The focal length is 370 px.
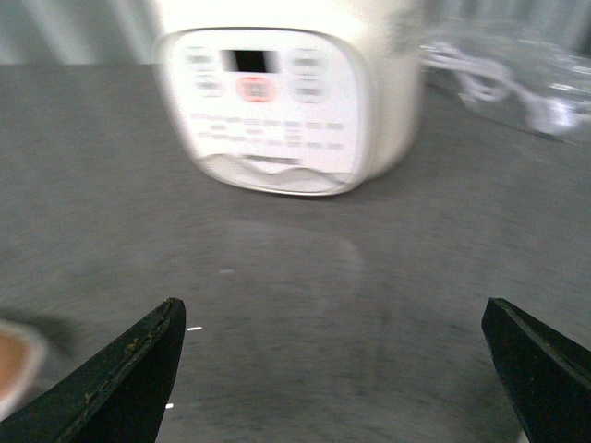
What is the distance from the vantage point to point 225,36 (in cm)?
21.5

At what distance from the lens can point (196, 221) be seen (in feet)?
1.08

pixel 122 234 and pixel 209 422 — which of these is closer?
pixel 209 422

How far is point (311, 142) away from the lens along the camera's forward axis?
10.24 inches

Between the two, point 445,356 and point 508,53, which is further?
point 508,53

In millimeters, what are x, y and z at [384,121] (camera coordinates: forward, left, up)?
(258, -62, 74)

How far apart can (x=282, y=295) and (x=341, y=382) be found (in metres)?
0.07

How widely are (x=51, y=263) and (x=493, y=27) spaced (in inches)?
19.84

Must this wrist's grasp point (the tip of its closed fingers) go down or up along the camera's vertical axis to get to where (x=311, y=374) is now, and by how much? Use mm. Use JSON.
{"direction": "down", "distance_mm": 68}

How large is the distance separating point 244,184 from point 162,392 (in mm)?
236

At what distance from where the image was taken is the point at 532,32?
376mm

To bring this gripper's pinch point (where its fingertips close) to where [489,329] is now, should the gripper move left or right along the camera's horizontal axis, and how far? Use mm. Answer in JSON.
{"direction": "right", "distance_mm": 44}

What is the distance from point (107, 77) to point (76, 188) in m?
0.28

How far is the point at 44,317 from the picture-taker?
28.1 centimetres

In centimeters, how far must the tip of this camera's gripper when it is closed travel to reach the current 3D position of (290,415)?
14.1

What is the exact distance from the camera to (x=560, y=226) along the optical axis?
0.27 m

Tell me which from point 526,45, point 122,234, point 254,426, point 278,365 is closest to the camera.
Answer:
point 254,426

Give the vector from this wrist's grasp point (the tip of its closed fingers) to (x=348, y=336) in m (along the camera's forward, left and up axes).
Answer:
(0.137, -0.026, -0.049)

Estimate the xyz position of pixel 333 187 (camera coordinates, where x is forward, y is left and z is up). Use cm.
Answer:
(28.9, -2.9, 3.0)

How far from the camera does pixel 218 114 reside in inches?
10.38

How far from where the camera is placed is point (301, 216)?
0.32 m

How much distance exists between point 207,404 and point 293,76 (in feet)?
0.68

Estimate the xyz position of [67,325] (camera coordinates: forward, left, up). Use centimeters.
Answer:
(27.3, 17.1, -7.4)

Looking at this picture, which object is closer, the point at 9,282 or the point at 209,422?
the point at 209,422

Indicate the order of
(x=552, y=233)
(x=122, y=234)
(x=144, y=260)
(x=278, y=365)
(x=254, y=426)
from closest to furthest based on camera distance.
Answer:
(x=254, y=426) → (x=278, y=365) → (x=552, y=233) → (x=144, y=260) → (x=122, y=234)

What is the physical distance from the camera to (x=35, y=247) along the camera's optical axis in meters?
0.34

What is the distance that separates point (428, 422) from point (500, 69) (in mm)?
350
